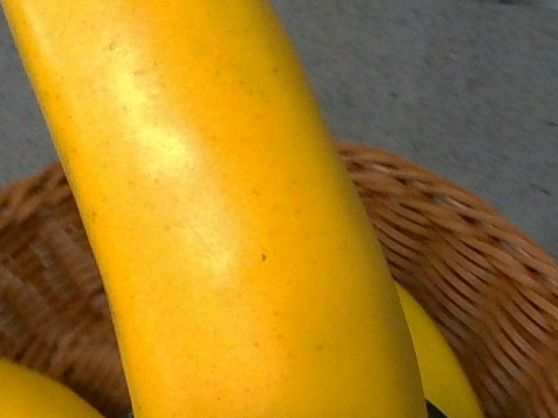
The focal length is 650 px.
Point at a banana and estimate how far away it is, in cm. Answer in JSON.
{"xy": [270, 363], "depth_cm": 6.9}
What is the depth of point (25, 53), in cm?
8.6
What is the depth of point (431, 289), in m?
0.225
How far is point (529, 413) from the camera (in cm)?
19.9
